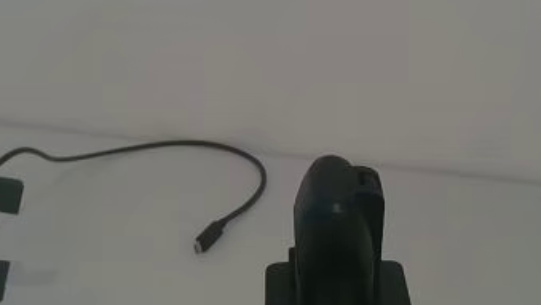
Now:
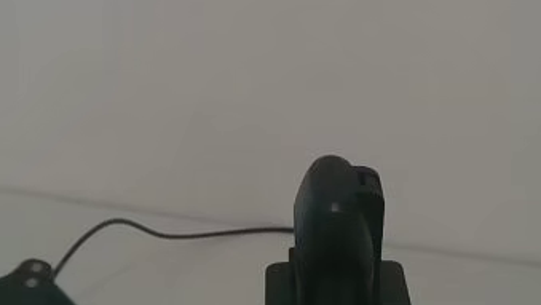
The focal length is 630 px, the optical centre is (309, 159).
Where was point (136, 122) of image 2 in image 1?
[24, 27]
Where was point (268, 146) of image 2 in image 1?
[176, 54]
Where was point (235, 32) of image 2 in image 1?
out of view
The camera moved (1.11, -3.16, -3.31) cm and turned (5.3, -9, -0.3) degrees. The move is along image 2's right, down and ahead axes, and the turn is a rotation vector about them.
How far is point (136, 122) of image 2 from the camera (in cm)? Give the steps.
Same point in image 1: (24, 27)
Lens distortion: small
With the camera's turn undone = (24, 27) rotated by (-5.3, 9, 0.3) degrees = (140, 91)
Parallax in y = 91 − 122 = -31 px
Pixels from centre = 91 − 159 = -68 px
Depth = (focal length × move down − pixels from centre × move ahead) ÷ parallax = (630 × (-3.16) − (-68) × (-3.31)) ÷ (-31) = (-1990.8 − 225.08) ÷ (-31) = -2215.88 ÷ (-31) = 71.5 cm
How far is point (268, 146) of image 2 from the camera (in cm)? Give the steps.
Same point in image 1: (176, 54)
Lens distortion: small
With the camera's turn undone = (176, 54) rotated by (-5.3, 9, 0.3) degrees = (278, 114)
Parallax in y = 114 − 146 = -32 px
Pixels from centre = 114 − 159 = -45 px
Depth = (focal length × move down − pixels from centre × move ahead) ÷ parallax = (630 × (-3.16) − (-45) × (-3.31)) ÷ (-32) = (-1990.8 − 148.95) ÷ (-32) = -2139.75 ÷ (-32) = 66.9 cm
